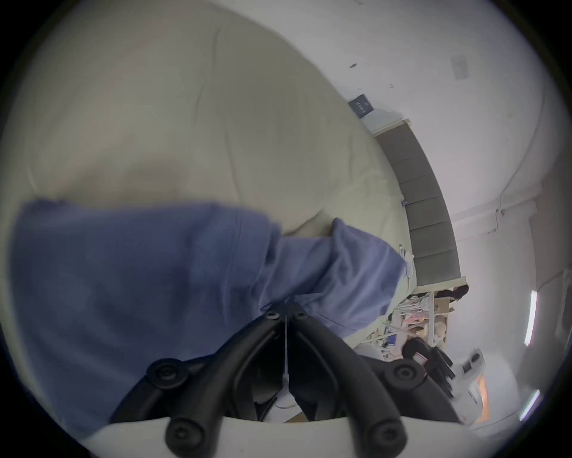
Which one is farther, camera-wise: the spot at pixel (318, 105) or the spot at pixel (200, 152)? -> spot at pixel (318, 105)
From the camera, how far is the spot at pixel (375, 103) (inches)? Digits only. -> 35.2
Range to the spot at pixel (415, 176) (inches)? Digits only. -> 32.5
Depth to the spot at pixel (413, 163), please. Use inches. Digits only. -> 32.9
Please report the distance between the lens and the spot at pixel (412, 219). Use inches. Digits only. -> 32.2
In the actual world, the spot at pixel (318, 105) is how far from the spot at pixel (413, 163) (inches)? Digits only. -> 32.5
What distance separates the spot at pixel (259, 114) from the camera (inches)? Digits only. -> 8.3
